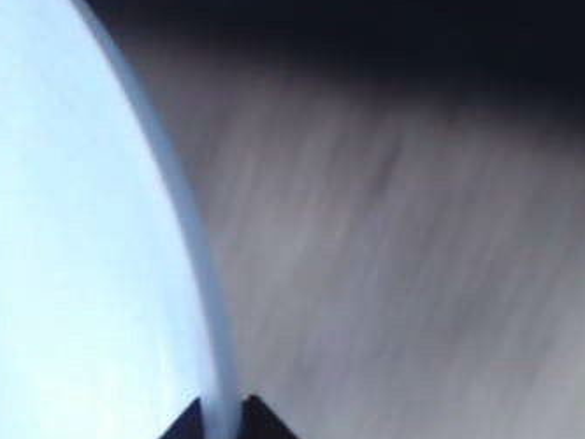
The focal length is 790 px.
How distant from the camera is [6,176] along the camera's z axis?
5.66 inches

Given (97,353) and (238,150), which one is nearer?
(97,353)

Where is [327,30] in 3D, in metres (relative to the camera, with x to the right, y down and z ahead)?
(0.008, -0.046, 0.195)

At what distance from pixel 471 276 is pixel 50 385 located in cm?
9.8

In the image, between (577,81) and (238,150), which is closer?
(577,81)

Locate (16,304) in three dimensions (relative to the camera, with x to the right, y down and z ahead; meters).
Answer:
(-0.053, 0.016, 0.148)

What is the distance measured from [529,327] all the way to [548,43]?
62mm

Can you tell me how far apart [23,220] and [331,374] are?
97mm

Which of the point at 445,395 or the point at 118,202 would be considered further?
the point at 445,395

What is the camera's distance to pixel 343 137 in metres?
0.198

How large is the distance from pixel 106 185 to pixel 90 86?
0.016 metres

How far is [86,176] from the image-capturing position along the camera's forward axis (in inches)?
5.24

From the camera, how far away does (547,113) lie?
6.86 inches

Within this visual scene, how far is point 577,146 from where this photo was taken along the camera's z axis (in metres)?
0.173

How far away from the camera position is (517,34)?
17.4cm

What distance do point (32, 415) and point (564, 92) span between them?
0.126 meters

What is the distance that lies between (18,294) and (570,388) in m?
0.120

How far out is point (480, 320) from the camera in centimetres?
18.9

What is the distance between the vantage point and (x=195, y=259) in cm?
9.9

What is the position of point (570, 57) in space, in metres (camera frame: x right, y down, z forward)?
(0.057, -0.033, 0.170)

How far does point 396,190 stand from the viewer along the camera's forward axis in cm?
19.4

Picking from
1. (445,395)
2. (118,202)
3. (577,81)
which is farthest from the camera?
(445,395)

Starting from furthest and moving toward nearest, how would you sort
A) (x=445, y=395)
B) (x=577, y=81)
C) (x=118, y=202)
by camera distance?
1. (x=445, y=395)
2. (x=577, y=81)
3. (x=118, y=202)
